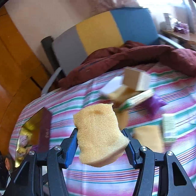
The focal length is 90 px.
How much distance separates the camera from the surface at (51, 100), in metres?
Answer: Around 0.520 metres.
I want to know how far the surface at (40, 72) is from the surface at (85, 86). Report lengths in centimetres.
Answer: Around 129.3 centimetres.
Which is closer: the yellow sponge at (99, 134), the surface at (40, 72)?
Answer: The yellow sponge at (99, 134).
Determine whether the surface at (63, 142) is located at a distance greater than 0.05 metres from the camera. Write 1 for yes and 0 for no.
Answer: 1
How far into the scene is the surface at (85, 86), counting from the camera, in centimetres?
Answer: Around 44.8 centimetres.
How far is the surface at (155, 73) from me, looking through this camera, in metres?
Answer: Around 0.319 metres.
